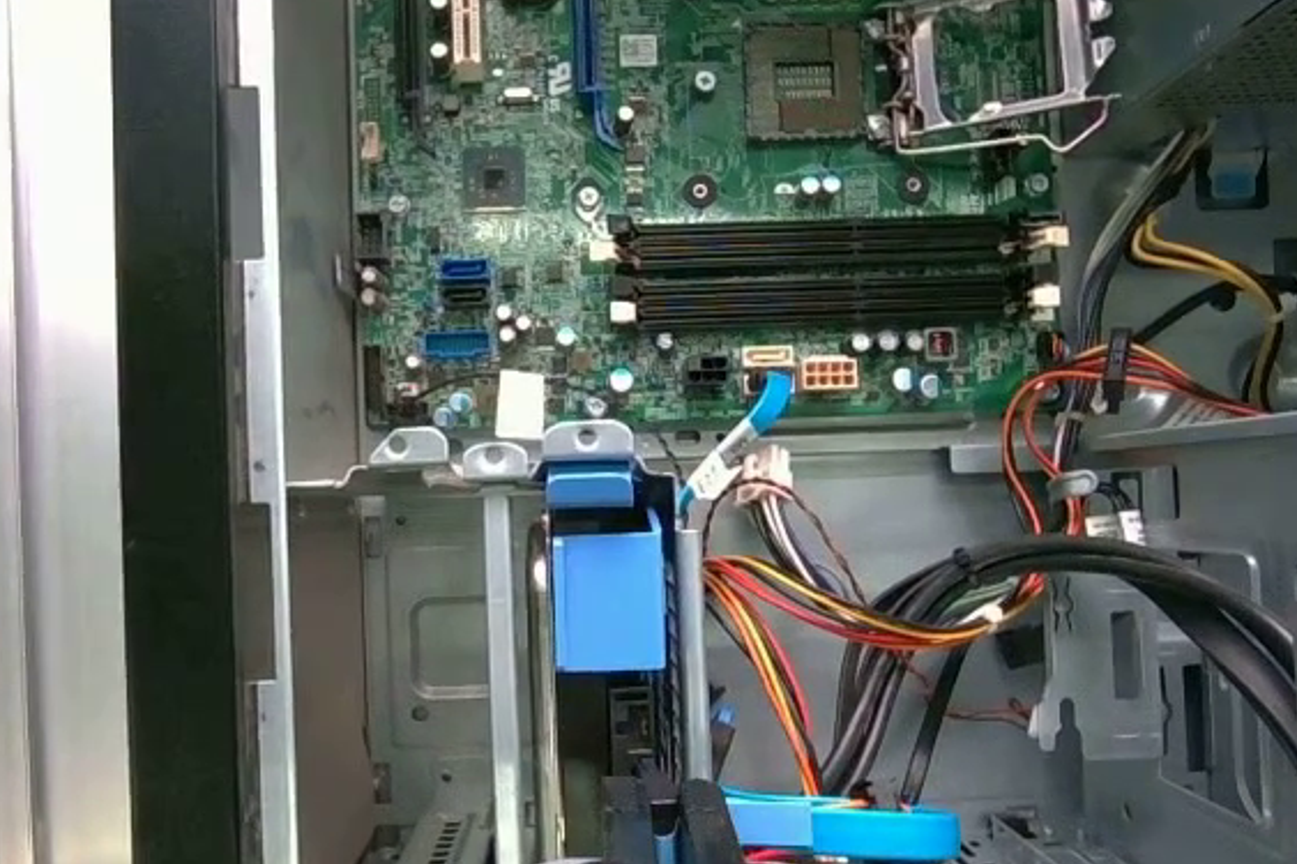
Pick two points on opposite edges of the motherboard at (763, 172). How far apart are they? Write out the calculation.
Physical size ≈ 25.0 cm
Opposite edges: (355, 172), (1051, 172)
Size in the image = 1051 - 355 = 696 px
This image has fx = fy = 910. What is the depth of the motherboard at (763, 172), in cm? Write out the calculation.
Depth = focal length · physical size / size in the image = 910 · 25.0 / 696 = 32.7 cm
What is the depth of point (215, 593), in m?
0.161
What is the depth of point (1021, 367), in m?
0.326
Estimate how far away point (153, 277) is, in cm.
16.3
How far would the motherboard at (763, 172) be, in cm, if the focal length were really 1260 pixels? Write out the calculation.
Depth = focal length · physical size / size in the image = 1260 · 25.0 / 696 = 45.3 cm
